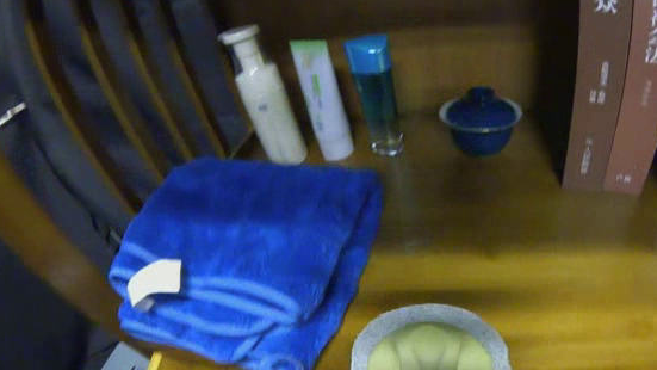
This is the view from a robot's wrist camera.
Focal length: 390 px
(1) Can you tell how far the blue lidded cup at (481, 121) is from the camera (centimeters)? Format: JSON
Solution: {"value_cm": 32.8}
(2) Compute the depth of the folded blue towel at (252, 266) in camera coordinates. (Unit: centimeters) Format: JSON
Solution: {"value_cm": 23.6}
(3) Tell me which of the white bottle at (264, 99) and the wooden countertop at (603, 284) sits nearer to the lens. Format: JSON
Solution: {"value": "wooden countertop"}
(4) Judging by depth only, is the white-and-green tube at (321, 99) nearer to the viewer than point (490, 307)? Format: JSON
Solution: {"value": false}
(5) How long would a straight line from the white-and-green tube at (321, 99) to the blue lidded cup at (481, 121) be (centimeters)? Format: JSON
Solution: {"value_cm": 14.9}
